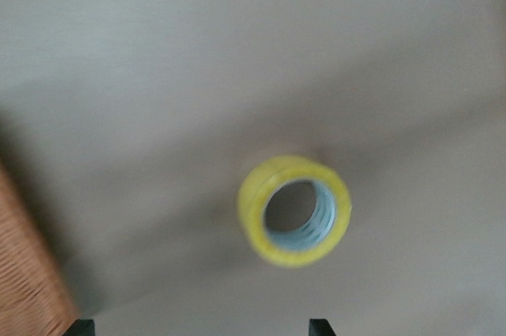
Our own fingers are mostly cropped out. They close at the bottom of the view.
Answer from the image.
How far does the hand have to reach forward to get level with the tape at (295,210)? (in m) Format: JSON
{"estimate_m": 0.24}
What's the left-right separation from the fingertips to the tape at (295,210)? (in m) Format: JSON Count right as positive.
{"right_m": 0.09}
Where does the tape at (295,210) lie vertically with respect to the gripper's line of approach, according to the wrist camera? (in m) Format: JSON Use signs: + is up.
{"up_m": 0.02}
